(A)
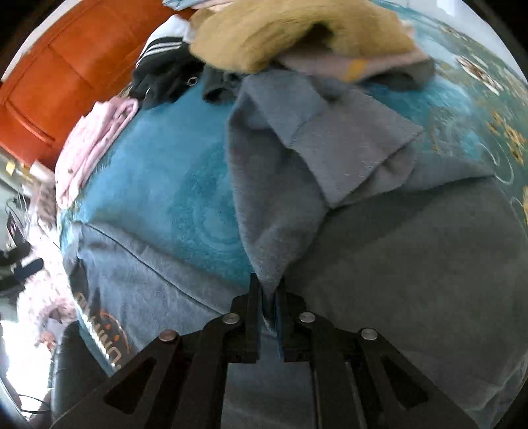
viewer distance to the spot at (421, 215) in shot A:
4.9 inches.
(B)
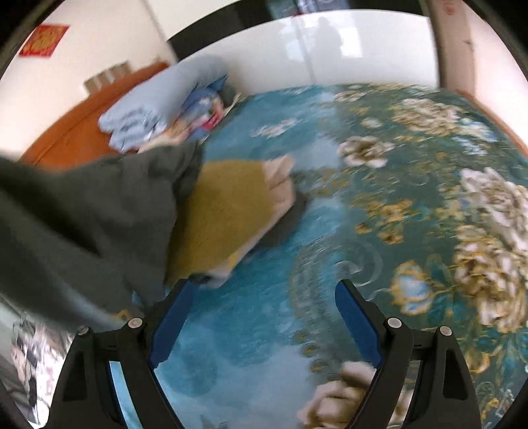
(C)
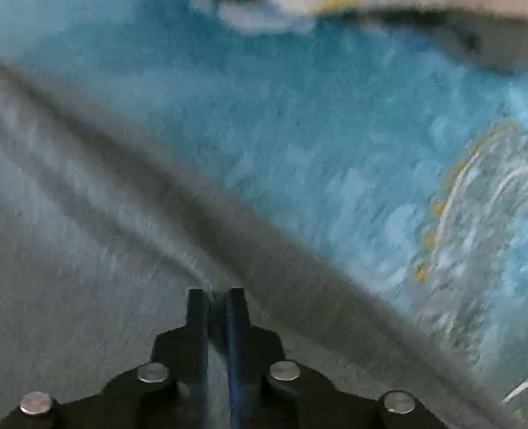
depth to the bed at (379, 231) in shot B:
12.4 inches.
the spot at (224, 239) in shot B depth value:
11.6 inches.
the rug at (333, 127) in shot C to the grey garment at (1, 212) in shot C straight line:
7.1 inches.
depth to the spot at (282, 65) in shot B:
45.0 inches.
